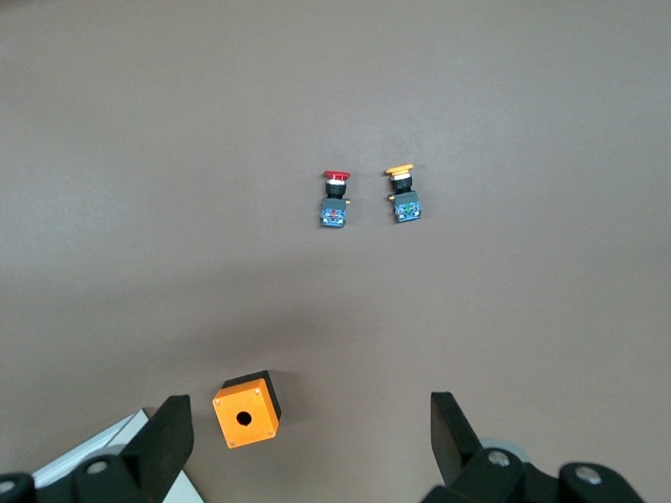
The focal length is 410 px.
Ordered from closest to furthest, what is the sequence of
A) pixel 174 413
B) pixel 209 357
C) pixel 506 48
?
pixel 174 413, pixel 506 48, pixel 209 357

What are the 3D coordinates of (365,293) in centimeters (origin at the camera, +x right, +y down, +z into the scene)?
(4.1, 6.1, 61.0)

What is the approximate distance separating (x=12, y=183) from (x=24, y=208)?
0.127 feet

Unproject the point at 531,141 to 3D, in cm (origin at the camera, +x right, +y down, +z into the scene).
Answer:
(27.7, -16.0, 57.8)

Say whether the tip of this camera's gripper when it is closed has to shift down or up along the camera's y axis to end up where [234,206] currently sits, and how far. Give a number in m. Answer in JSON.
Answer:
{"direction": "up", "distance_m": 0.128}

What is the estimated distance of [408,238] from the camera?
59.8cm

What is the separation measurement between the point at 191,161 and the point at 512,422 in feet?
2.072

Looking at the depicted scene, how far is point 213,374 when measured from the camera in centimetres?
62.9

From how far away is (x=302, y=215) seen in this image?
0.596 metres

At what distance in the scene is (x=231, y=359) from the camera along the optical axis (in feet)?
2.053

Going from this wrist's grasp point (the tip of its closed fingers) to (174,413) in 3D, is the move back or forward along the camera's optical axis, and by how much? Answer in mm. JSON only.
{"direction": "back", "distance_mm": 24}

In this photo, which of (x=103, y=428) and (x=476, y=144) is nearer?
(x=476, y=144)

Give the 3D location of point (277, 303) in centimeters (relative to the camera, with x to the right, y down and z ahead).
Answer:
(-9.2, 7.6, 61.4)

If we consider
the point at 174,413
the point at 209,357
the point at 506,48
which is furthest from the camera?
the point at 209,357

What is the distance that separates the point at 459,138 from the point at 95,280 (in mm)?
581

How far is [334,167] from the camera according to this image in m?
0.587

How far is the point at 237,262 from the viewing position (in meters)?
0.606

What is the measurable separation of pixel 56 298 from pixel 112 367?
0.136 meters

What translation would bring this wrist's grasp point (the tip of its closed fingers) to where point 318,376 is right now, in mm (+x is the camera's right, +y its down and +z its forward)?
(-20, 131, 464)

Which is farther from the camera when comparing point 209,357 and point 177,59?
point 209,357

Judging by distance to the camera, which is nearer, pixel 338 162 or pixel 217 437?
pixel 338 162

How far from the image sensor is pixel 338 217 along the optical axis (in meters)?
0.569

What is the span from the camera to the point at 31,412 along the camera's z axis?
0.641 meters

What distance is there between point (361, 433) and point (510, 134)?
50.4cm

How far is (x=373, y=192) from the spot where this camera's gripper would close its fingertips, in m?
0.456

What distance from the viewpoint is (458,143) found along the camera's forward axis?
0.580 meters

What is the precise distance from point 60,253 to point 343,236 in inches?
16.87
